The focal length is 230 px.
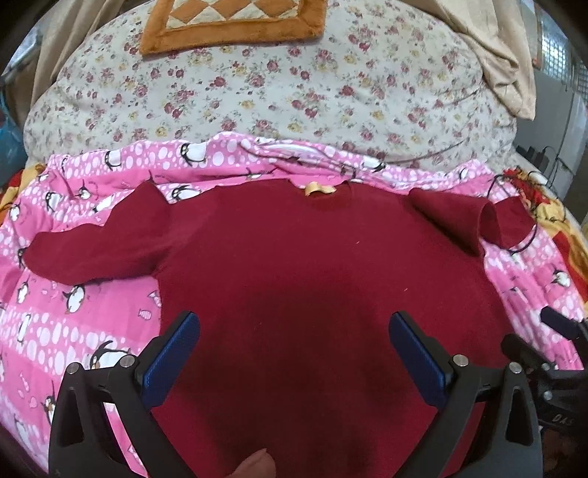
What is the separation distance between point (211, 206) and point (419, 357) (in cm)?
28.7

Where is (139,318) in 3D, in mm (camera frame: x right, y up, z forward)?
(-135, -68, 157)

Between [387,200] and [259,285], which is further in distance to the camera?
[387,200]

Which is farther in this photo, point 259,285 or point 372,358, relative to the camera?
point 259,285

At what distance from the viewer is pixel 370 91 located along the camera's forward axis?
1.272 feet

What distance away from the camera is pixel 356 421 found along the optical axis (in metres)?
0.108

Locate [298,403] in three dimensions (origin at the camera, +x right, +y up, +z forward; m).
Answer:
(0.003, -0.105, 0.118)

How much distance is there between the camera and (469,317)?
6.51 inches

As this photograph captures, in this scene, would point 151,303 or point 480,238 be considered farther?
point 480,238

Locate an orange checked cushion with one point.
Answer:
(235, 23)

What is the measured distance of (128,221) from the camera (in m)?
0.208

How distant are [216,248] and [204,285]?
47mm

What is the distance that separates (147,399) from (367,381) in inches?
5.36

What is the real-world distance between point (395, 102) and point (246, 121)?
322mm

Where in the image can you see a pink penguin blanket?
(72, 313)

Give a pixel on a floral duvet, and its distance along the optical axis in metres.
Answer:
[276,90], 0.376 metres

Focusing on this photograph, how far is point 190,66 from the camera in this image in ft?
1.084

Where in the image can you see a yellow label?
[318,187]

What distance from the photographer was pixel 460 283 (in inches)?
7.77

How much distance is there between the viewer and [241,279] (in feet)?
0.632

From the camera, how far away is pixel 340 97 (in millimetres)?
392
